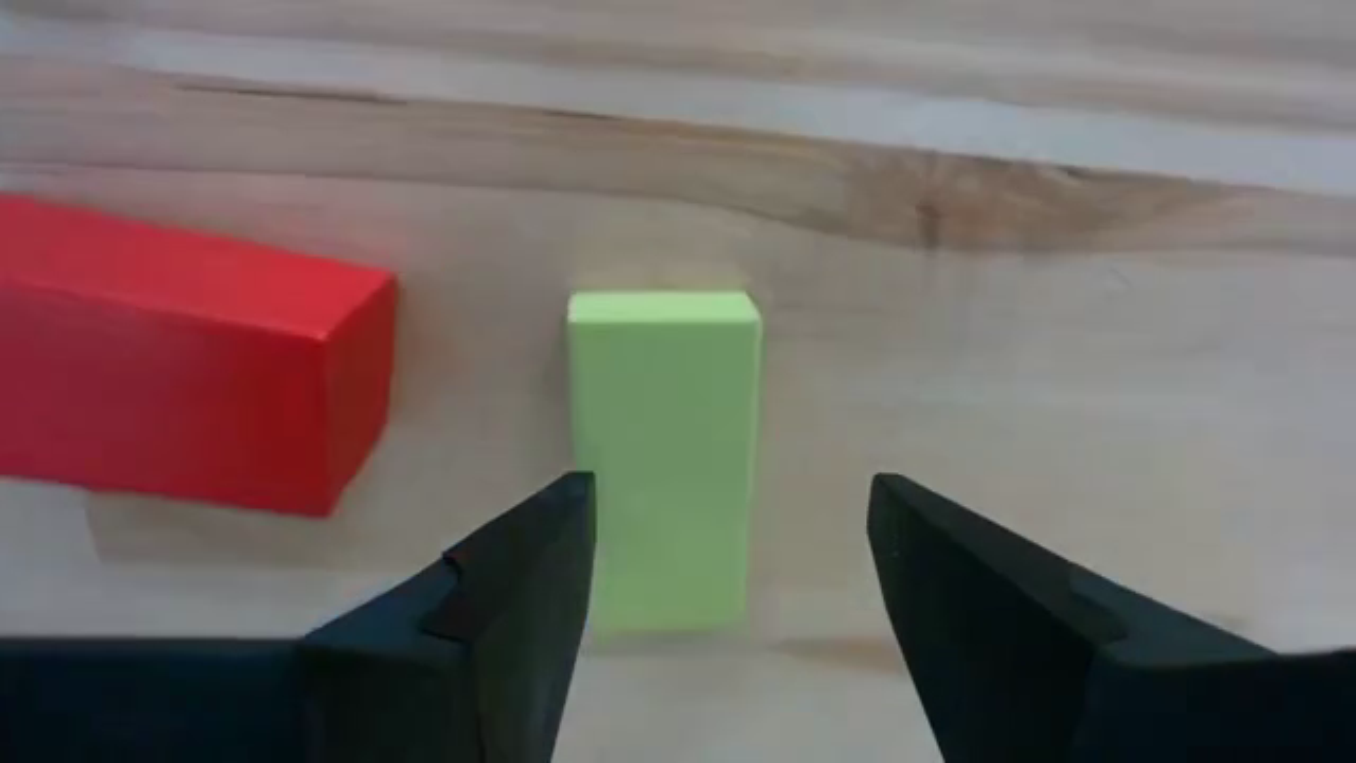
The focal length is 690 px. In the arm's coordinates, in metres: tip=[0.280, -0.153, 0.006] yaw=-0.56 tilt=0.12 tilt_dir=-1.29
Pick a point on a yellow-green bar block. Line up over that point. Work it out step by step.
Yellow-green bar block: at (662, 454)
Spot straight below the gripper: (739, 485)
Gap right in the image ≈ -0.013 m
Gap up in the image ≈ 0.007 m
Image right, in the arm's axes = (cos(yaw), sin(yaw)) = (cos(-0.56), sin(-0.56)) = (0.847, -0.531)
Image up, in the arm's axes = (-sin(yaw), cos(yaw)) = (0.531, 0.847)
Move = gap right · image right + gap up · image up = -0.013 · (0.847, -0.531) + 0.007 · (0.531, 0.847) = (-0.007, 0.013) m
Target = tip + move = (0.280, -0.153) + (-0.007, 0.013) = (0.273, -0.140) m
Length of the move = √((-0.007)² + 0.013²) = 0.015 m
Lined up before moving (within 0.02 m)? 0.015 < 0.02, so yes
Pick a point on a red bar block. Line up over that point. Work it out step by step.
Red bar block: at (193, 361)
Spot straight below the gripper: (739, 485)
Gap right in the image ≈ -0.071 m
Gap up in the image ≈ 0.031 m
Image right, in the arm's axes = (cos(yaw), sin(yaw)) = (cos(-0.56), sin(-0.56)) = (0.847, -0.531)
Image up, in the arm's axes = (-sin(yaw), cos(yaw)) = (0.531, 0.847)
Move = gap right · image right + gap up · image up = -0.071 · (0.847, -0.531) + 0.031 · (0.531, 0.847) = (-0.044, 0.064) m
Target = tip + move = (0.280, -0.153) + (-0.044, 0.064) = (0.236, -0.089) m
Length of the move = √((-0.044)² + 0.064²) = 0.078 m
Lined up before moving (within 0.02 m)? 0.078 ≥ 0.02, so no
